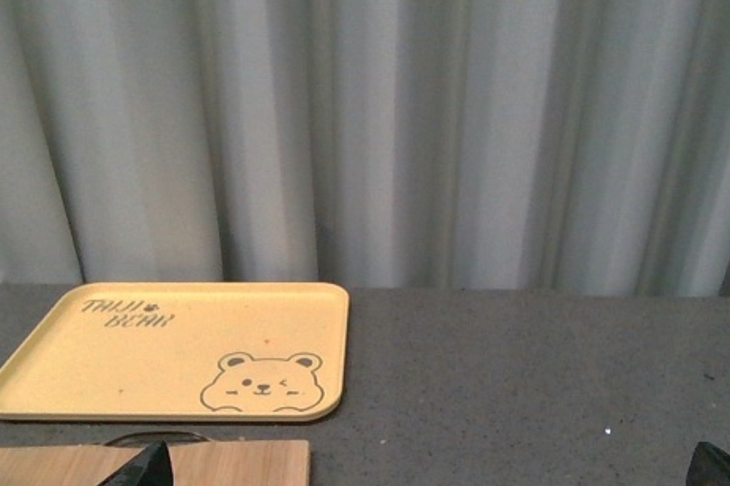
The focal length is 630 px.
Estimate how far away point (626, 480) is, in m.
0.457
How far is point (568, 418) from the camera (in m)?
0.517
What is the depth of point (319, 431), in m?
0.508
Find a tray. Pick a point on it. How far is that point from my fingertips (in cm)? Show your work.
Where the fingertips would meet: at (414, 458), depth ≈ 10.0 cm
Tray: at (131, 352), depth ≈ 60.9 cm
Ahead = object depth - fingertip depth = 60.9 - 10.0 = 50.9 cm
Right of the fingertips ≈ -23.5 cm
Down from the fingertips ≈ 1.2 cm
Total distance = √(ahead² + right² + down²) = √(50.9² + (-23.5)² + 1.2²) = 56.1 cm
